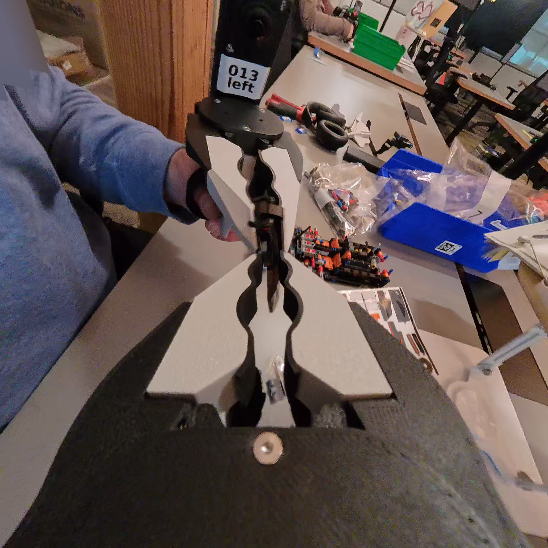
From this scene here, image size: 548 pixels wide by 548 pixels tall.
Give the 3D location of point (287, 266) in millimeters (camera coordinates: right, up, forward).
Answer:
(6, 3, 119)

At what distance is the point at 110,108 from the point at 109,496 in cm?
38.4

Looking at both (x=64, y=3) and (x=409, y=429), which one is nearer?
(x=409, y=429)

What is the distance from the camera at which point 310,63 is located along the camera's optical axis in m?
1.22

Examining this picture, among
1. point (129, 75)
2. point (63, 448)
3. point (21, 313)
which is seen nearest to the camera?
point (63, 448)

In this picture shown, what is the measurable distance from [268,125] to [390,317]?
1.108 ft

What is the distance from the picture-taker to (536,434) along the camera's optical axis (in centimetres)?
35.9

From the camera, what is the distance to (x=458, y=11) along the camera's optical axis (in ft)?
13.21

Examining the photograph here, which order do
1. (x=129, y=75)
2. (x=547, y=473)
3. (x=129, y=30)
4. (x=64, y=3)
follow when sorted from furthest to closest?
(x=64, y=3) → (x=129, y=75) → (x=129, y=30) → (x=547, y=473)

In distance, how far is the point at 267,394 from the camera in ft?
0.95

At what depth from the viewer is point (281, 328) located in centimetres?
34.4

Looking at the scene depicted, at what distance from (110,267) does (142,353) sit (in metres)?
0.31

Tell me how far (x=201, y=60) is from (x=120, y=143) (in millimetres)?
490

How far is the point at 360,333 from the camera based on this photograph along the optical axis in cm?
8.1

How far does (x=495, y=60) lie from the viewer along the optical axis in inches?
201.60

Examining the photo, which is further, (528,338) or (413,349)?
(413,349)

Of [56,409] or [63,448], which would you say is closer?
[63,448]

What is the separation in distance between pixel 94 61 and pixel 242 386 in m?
3.10

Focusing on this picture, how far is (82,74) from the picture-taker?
6.478 ft

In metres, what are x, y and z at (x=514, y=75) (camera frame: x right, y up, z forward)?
(4.624, 3.803, 4.866)

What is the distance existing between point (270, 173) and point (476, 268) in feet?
1.97

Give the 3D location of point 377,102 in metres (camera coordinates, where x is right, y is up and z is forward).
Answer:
(0.483, 0.798, 1.167)

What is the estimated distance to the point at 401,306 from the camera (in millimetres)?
418
